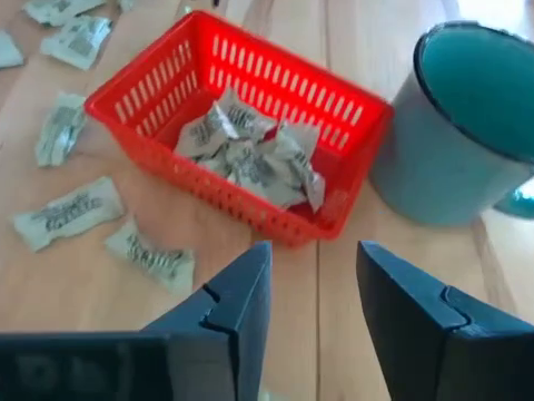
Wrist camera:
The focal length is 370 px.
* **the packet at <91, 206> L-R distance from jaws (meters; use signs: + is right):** -0.129
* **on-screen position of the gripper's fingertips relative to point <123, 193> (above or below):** below
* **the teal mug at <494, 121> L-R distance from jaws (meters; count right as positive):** +0.136
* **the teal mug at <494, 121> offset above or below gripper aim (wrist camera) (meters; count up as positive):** +0.016
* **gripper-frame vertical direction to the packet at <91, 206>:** down
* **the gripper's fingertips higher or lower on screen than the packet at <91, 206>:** lower
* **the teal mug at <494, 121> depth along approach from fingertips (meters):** 0.165
